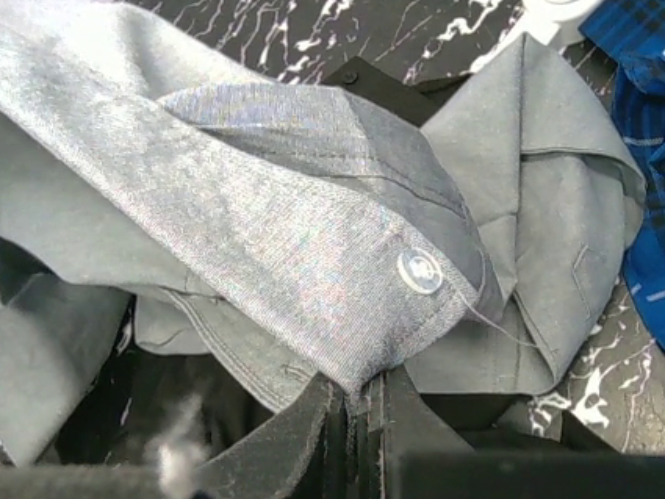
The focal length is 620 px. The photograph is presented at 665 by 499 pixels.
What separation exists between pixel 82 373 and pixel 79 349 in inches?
0.64

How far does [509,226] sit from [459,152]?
0.171 feet

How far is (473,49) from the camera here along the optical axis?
1.467ft

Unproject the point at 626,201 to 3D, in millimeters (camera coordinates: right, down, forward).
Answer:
(165, -28, 334)

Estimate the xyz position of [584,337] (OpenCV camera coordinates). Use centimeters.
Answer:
(13.5, 4.7, 31.5)

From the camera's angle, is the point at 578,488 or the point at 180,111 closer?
the point at 578,488

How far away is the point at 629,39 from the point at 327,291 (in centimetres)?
33.6

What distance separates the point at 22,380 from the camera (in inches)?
16.24

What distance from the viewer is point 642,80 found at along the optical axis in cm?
28.3

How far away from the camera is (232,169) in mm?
144

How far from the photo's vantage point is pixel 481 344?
1.118 ft

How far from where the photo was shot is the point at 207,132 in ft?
0.515

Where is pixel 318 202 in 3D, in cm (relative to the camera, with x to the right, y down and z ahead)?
(-0.3, -1.0, 13.7)

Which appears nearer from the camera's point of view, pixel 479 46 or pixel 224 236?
pixel 224 236

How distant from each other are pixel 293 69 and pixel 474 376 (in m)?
0.306

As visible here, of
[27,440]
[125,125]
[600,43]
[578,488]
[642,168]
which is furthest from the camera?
[27,440]

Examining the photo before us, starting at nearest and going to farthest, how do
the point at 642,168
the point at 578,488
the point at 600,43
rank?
1. the point at 578,488
2. the point at 642,168
3. the point at 600,43

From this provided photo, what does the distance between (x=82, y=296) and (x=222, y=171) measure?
337 mm

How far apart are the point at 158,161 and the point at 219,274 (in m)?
0.032

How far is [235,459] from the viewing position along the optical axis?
0.267 feet

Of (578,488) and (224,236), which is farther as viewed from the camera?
(224,236)

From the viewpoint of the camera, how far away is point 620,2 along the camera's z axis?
0.380 metres

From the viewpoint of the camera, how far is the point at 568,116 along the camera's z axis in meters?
0.335
